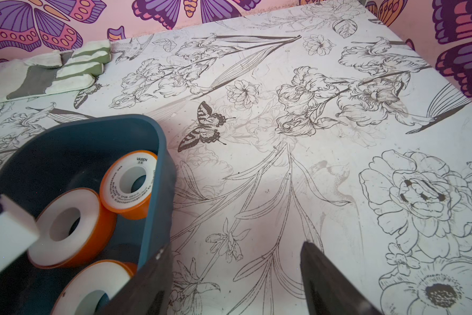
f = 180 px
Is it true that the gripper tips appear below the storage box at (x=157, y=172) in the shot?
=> yes
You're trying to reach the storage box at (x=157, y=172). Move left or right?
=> left
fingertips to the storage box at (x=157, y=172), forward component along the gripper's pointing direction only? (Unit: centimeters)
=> about 7.0 centimeters
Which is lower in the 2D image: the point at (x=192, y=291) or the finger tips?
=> the point at (x=192, y=291)
